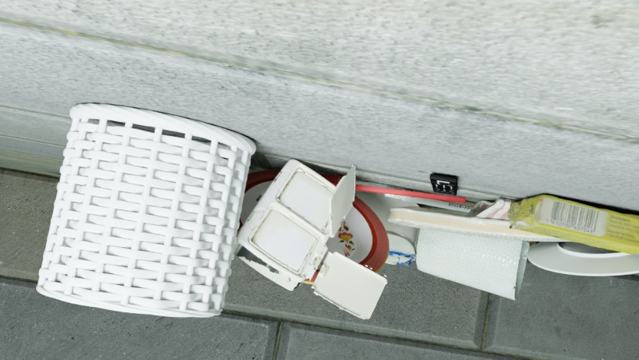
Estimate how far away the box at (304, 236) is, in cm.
81.7
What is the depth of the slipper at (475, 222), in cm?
94.2
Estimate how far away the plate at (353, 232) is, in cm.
92.4
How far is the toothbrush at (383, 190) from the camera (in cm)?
97.0
